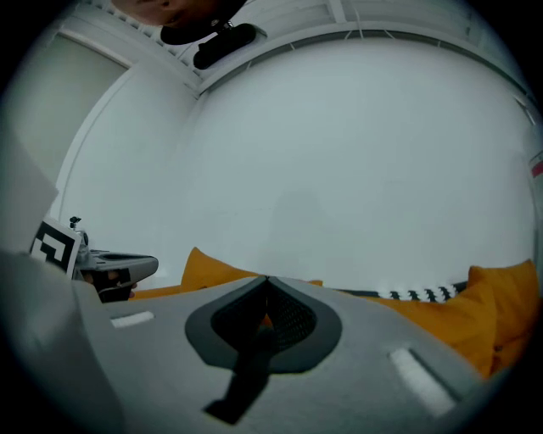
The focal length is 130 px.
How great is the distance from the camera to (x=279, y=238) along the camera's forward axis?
495 mm

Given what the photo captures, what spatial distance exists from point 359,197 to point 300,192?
217 mm

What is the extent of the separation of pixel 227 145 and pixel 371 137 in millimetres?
809

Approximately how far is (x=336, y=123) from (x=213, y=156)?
2.592 ft

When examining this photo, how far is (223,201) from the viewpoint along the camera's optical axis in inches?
26.82

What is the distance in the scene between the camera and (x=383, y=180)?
36.4cm

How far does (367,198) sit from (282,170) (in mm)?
358

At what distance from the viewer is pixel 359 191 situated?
0.398 metres

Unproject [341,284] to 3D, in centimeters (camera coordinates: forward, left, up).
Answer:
(36.3, -22.9, -22.7)

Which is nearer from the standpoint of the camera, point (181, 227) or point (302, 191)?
point (302, 191)

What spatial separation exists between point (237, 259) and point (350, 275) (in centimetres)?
45.9

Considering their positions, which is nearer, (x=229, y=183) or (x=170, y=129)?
(x=229, y=183)

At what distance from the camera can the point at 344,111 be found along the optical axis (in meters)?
0.468

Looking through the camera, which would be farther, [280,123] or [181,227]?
[181,227]

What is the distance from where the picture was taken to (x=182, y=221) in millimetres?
834

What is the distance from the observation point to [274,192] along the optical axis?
549 mm

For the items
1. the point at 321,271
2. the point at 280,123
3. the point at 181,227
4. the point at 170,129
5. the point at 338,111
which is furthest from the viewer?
the point at 170,129

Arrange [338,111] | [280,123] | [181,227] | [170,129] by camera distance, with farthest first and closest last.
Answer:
[170,129]
[181,227]
[280,123]
[338,111]

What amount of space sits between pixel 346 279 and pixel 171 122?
199.4 cm

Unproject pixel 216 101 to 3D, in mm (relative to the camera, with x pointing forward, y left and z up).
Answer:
(1079, 612, 1270)

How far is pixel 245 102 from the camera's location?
32.21 inches

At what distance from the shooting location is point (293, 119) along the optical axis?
0.583m

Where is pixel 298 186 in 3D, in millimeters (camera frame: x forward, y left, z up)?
(505, -106, 115)
